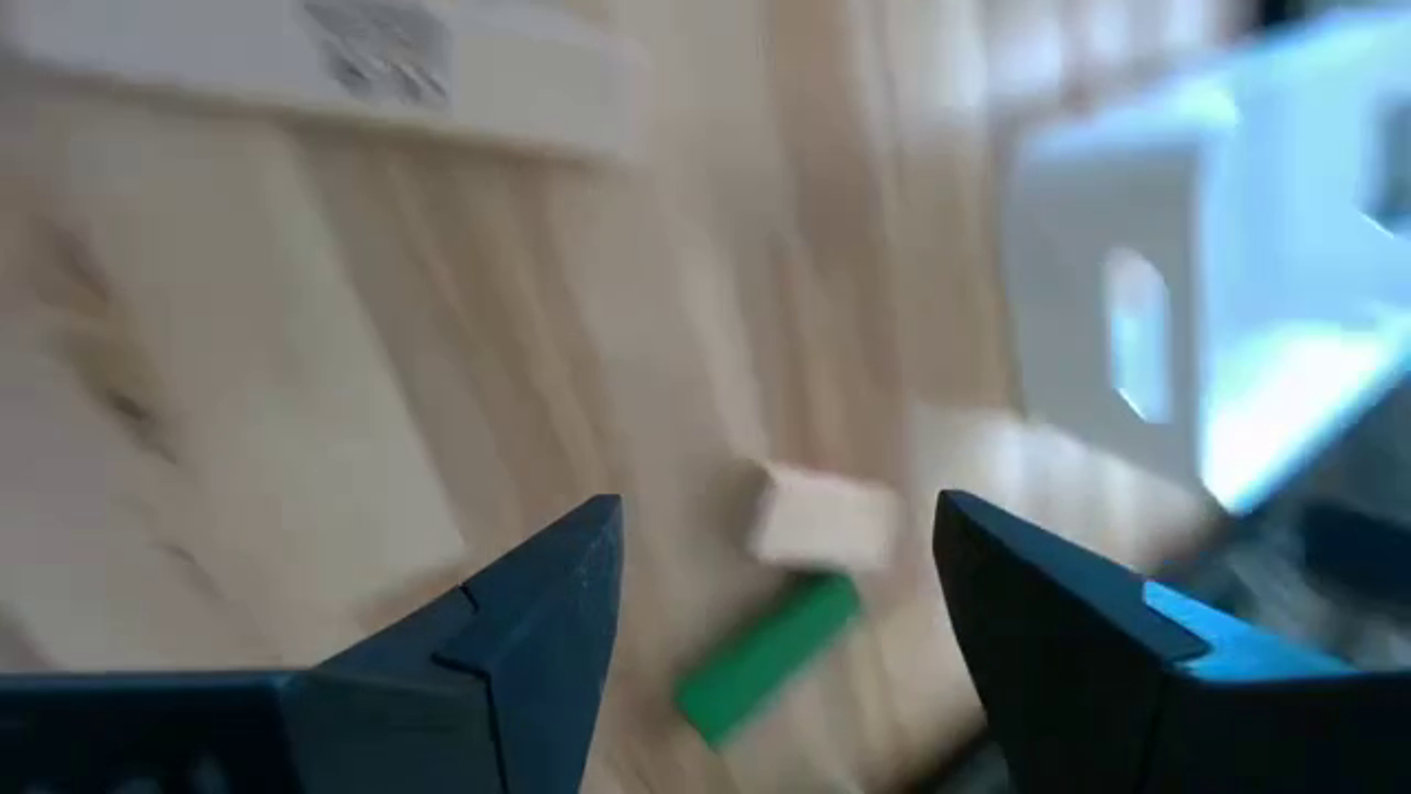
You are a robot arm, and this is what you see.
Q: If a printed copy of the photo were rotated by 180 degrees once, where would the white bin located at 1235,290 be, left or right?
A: Left.
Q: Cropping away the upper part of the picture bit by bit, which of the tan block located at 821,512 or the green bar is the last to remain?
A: The green bar.
